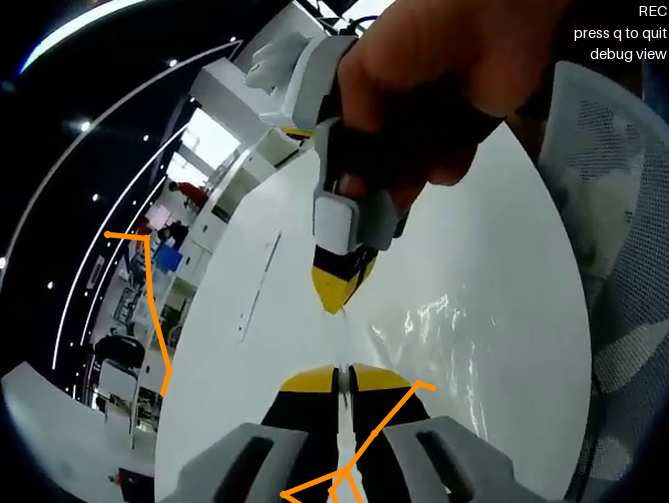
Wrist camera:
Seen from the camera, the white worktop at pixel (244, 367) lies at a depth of 406 millimeters.
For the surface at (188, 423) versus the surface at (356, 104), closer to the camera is the surface at (356, 104).
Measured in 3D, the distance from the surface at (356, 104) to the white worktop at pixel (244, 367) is 479 millimeters.
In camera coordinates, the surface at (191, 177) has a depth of 5268 millimeters.
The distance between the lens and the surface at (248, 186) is 2944 millimeters.
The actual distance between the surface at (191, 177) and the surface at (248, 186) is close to 3785 millimeters.
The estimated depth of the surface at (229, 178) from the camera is 2752 millimeters.
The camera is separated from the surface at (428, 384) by 196 millimeters.
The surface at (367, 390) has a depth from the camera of 79 millimeters.
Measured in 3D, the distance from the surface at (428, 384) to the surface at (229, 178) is 3162 millimeters.
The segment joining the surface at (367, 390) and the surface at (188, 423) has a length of 724 millimeters.
